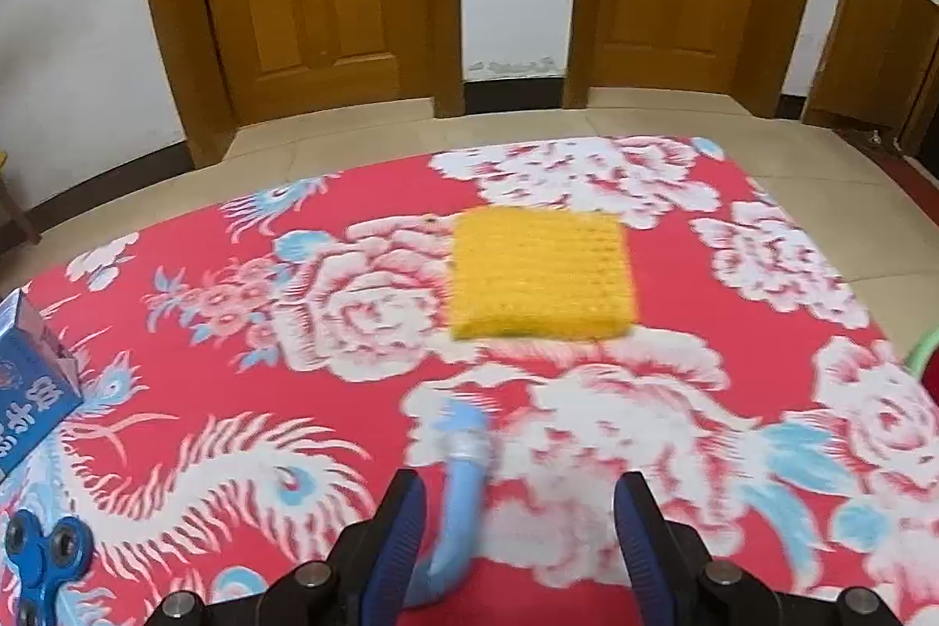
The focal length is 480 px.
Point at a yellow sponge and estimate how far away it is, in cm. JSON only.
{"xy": [542, 273], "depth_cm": 20.9}
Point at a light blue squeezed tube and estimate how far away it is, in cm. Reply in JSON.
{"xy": [464, 425], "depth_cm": 15.6}
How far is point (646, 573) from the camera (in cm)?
8.8
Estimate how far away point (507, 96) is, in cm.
147.2
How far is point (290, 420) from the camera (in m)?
0.18
